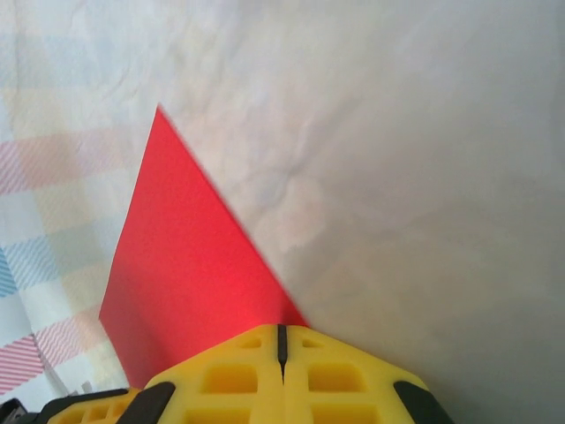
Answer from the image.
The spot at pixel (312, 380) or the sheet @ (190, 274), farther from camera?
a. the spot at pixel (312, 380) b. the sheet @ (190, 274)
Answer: b.
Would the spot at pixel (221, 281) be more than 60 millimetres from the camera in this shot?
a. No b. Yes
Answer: b.
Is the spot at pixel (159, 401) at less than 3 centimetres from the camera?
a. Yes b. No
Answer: b.
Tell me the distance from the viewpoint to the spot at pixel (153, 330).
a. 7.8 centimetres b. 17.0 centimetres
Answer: b.
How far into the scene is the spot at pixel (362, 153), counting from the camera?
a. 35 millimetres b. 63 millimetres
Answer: b.
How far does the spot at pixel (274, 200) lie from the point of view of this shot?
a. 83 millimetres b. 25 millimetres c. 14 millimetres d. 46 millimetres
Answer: a.
